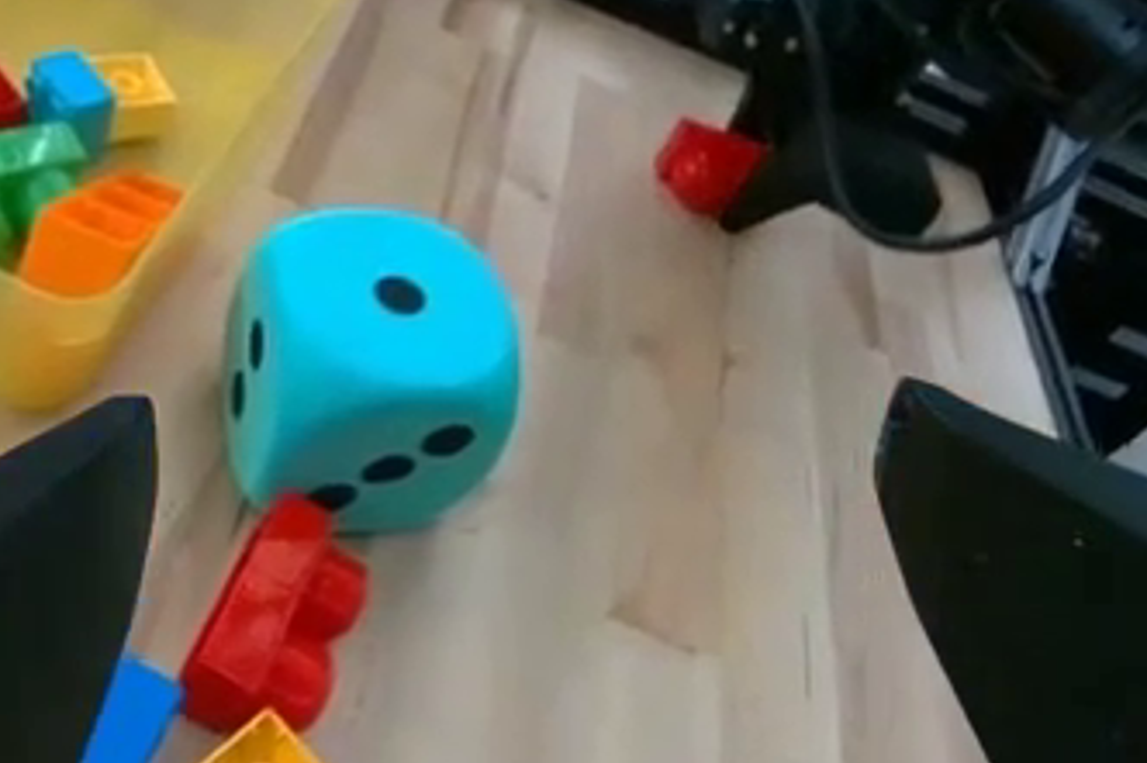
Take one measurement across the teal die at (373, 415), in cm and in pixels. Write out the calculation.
Actual span ≈ 10.5 cm
Edges: (373, 212), (373, 529)
Span in pixels = 529 - 212 = 317 px
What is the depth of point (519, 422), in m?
0.439
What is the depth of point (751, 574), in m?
0.424
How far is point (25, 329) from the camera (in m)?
0.333
